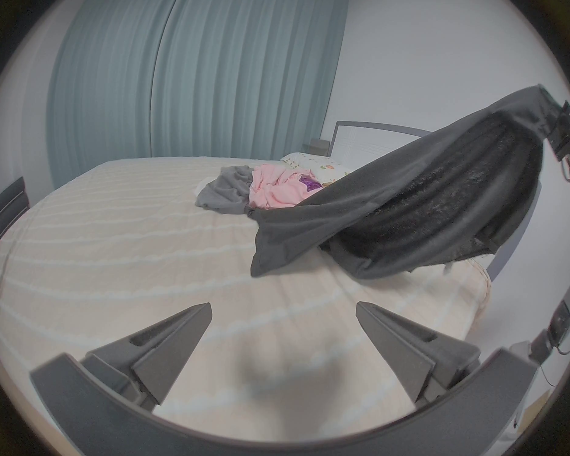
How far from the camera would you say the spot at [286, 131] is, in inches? Approx. 57.7 in.
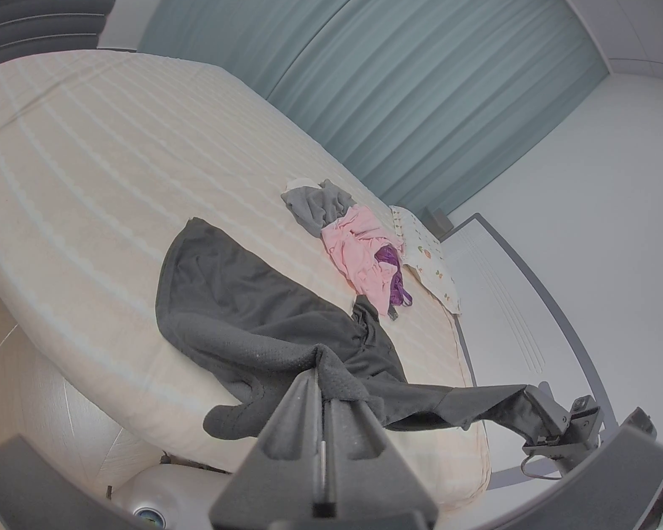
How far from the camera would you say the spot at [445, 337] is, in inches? Approx. 31.7 in.
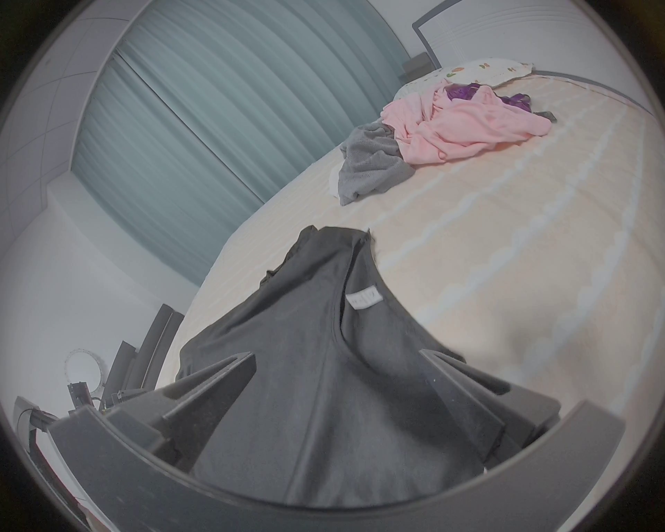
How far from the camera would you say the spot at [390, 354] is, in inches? Approx. 5.1 in.
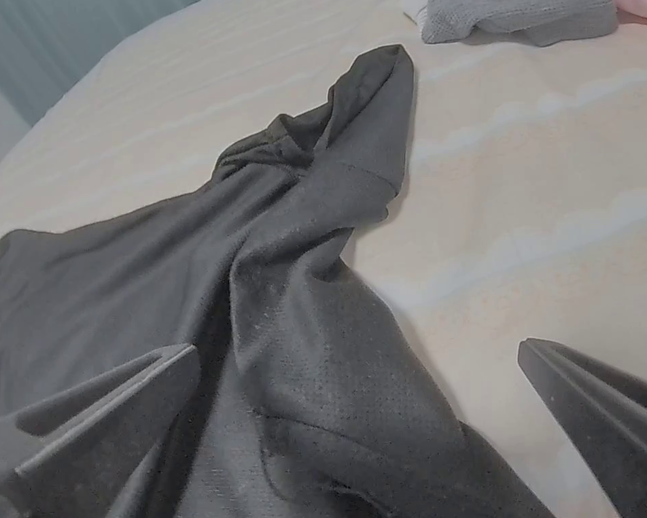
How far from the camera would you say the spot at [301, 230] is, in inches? Approx. 6.1 in.
